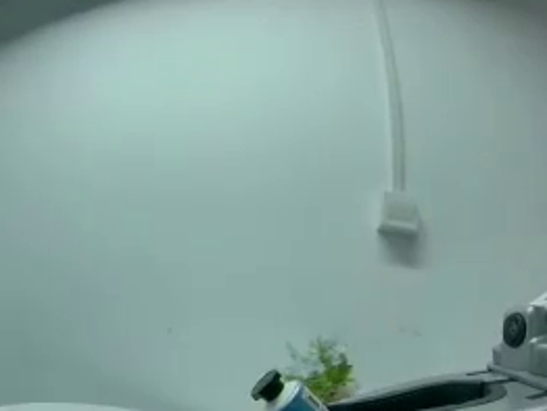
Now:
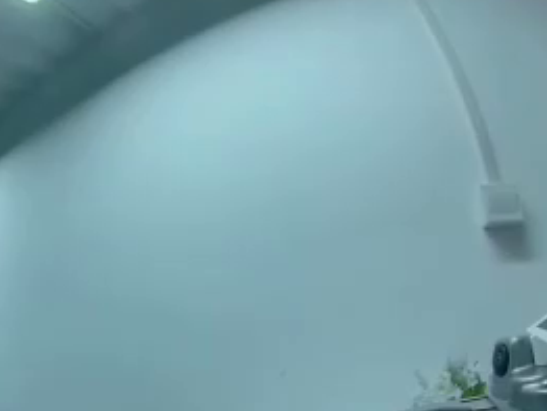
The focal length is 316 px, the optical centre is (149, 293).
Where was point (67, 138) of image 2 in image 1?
[8, 68]
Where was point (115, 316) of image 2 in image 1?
[24, 255]
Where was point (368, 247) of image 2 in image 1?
[269, 226]
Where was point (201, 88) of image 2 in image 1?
[150, 45]
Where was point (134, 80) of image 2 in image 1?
[88, 22]
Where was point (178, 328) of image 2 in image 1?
[82, 275]
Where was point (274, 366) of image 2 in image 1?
[165, 322]
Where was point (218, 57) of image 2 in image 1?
[175, 18]
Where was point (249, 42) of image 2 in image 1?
[209, 12]
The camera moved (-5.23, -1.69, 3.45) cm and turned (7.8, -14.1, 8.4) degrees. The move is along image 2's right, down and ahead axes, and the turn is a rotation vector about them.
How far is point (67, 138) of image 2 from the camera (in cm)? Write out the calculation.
Match in image 1: (8, 68)
Lens distortion: too large to triangulate
Estimated depth ≈ 147.8 cm
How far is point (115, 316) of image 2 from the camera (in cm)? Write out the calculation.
Match in image 1: (24, 255)
Lens distortion: small
Corrected for the turn = (24, 255) rotated by (-7.8, 14.1, -8.4) degrees = (107, 311)
Disparity in x = 107 - 115 = -8 px, too small to triangulate
Estimated depth ≈ 114.5 cm
